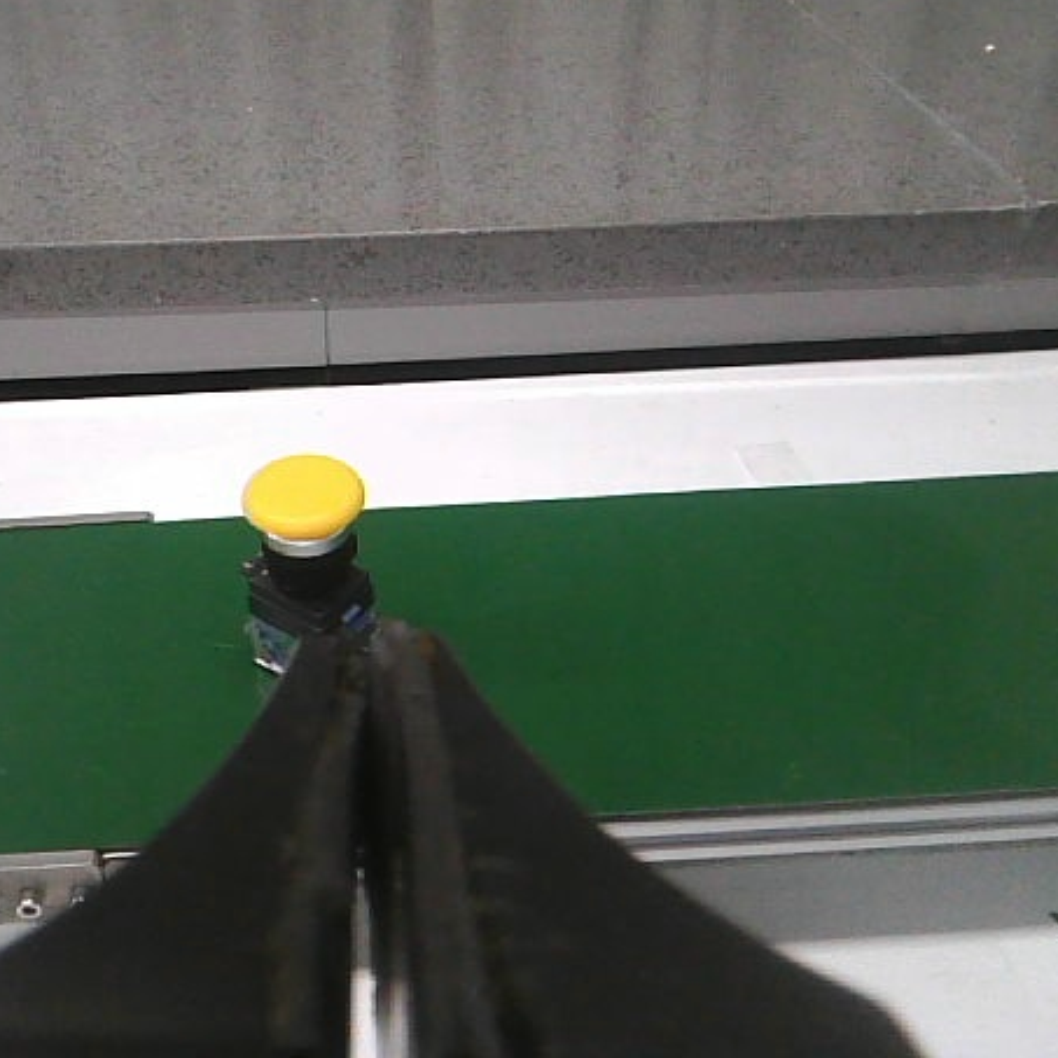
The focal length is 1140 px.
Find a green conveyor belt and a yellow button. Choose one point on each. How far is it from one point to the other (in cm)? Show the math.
Green conveyor belt: at (891, 638), depth ≈ 39.7 cm
Yellow button: at (304, 496), depth ≈ 34.6 cm
Gap across the image ≈ 20.6 cm
Depth gap = 39.7 − 34.6 = 5.1 cm
Total distance = √(gap across the image² + depth gap²) = √(20.6² + 5.1²) = 21.2 cm
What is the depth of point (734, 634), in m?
0.402
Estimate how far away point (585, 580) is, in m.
0.426
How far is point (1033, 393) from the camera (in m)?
0.635
